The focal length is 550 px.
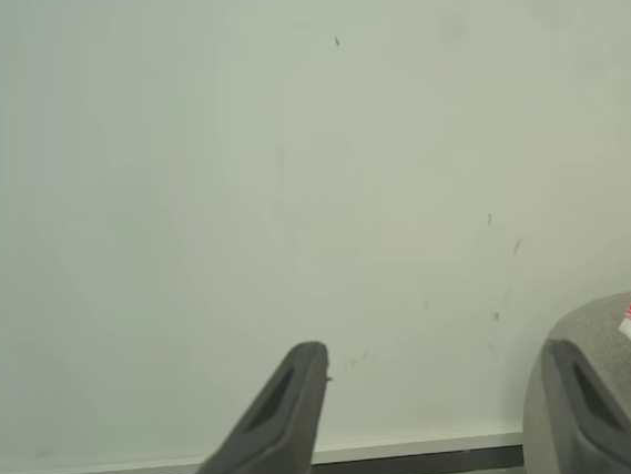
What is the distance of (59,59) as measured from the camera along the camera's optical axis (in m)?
0.68

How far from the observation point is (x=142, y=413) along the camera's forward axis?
2.620 ft

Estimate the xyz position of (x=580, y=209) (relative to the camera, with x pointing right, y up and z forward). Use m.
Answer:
(0.305, 0.039, 0.595)

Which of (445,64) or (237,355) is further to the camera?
(237,355)

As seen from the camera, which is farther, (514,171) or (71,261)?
(71,261)

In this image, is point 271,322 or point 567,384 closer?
point 567,384

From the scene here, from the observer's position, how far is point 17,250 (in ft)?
2.49

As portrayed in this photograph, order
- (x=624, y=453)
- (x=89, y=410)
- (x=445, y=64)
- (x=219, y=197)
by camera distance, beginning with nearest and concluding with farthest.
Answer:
(x=624, y=453), (x=445, y=64), (x=219, y=197), (x=89, y=410)

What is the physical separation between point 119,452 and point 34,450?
125mm

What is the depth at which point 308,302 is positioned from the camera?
0.70m

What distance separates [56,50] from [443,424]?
0.62 meters

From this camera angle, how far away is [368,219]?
2.145ft

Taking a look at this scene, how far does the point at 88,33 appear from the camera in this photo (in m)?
0.67

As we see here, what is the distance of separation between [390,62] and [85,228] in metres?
0.41

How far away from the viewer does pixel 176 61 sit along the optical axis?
65.3 centimetres

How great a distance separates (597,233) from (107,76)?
0.57 metres

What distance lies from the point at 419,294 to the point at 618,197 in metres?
0.27

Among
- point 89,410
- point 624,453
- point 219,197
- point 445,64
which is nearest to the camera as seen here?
point 624,453

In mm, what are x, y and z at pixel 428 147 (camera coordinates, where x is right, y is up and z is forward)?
(126, 101, 617)

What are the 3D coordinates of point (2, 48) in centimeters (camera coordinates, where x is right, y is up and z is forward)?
(-31.9, 19.1, 69.0)

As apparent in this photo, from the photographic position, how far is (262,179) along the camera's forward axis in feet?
2.20

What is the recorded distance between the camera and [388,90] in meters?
0.61

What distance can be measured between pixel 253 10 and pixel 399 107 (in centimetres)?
17.2
